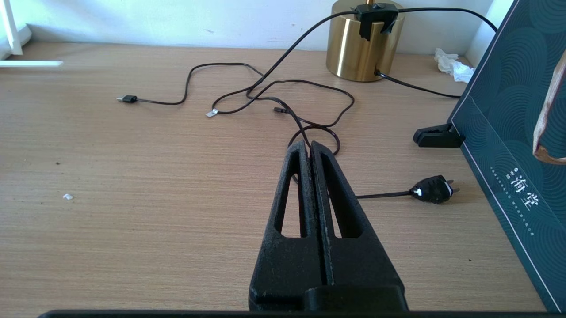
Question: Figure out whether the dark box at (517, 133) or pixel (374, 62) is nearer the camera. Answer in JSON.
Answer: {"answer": "dark box at (517, 133)"}

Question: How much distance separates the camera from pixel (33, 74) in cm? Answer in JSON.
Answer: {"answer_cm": 50.6}

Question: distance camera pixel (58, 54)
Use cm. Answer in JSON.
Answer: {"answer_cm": 55.4}

